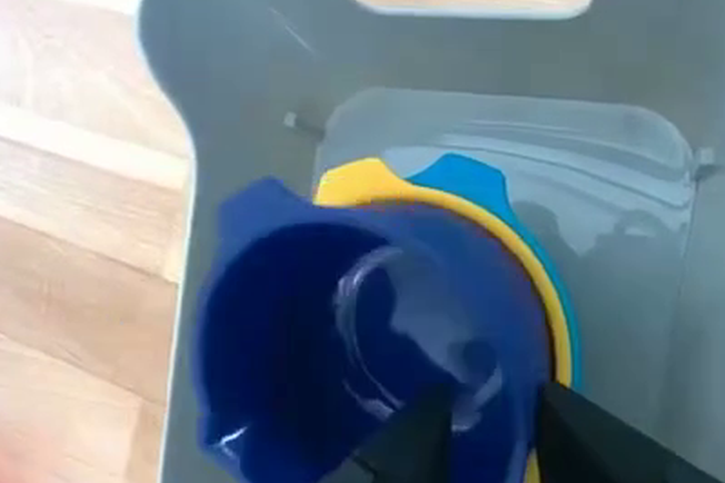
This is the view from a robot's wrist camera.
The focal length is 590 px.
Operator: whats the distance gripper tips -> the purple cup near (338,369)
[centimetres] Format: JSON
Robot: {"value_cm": 4.6}
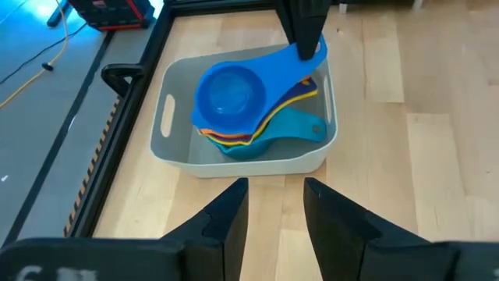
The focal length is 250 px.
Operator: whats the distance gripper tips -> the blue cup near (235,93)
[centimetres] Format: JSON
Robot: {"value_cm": 18.6}
